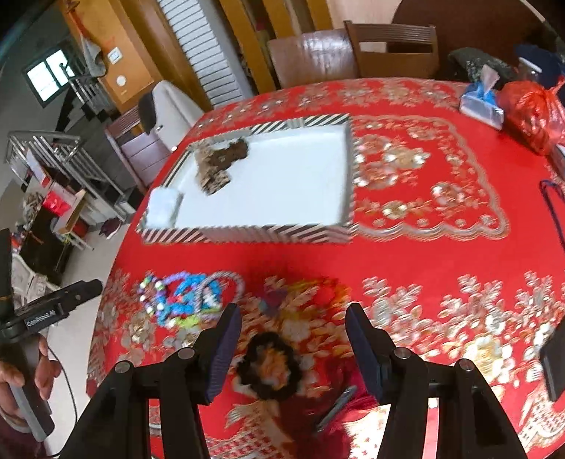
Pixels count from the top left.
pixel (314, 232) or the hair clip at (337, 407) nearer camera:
the hair clip at (337, 407)
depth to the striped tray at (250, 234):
25.6 cm
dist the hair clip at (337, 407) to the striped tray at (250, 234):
19.6 cm
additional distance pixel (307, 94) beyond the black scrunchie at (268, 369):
32.7 cm
